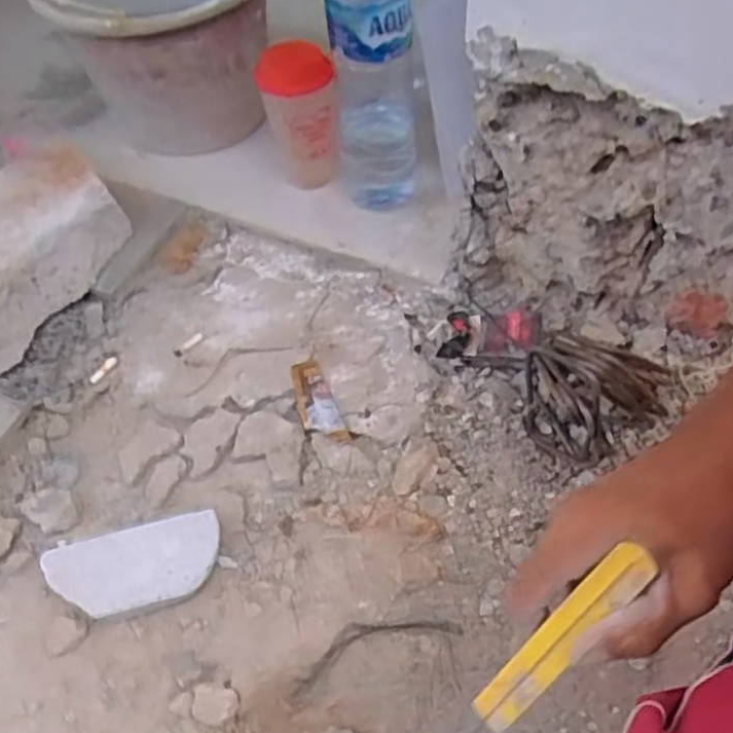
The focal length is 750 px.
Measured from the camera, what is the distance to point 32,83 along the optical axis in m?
1.145

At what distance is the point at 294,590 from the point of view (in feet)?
2.159

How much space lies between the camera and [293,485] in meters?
0.712

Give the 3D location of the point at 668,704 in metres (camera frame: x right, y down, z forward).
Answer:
(0.118, 0.132, 0.282)

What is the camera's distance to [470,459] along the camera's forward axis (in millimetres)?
698

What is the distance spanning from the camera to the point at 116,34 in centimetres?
80.8

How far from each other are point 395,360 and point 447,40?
31.6 cm

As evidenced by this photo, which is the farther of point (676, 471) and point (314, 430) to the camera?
point (314, 430)

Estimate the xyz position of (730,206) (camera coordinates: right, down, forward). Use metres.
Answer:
(0.288, -0.126, 0.601)

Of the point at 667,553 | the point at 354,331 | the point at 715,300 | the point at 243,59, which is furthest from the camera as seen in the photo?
the point at 243,59

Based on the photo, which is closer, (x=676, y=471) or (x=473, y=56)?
(x=676, y=471)

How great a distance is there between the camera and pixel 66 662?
65.4cm

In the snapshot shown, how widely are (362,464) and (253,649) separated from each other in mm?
195

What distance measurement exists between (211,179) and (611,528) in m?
0.800

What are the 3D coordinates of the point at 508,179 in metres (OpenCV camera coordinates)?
(0.128, -0.166, 0.689)

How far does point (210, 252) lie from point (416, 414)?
321mm

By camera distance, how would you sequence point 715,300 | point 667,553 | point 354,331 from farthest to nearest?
point 354,331, point 715,300, point 667,553

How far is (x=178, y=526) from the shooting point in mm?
683

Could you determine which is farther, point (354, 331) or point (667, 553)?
point (354, 331)

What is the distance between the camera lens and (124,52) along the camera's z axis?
835mm

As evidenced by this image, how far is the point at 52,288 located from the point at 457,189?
44.7 centimetres

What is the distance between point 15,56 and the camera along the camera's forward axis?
118.2 centimetres

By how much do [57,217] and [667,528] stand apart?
2.237 ft
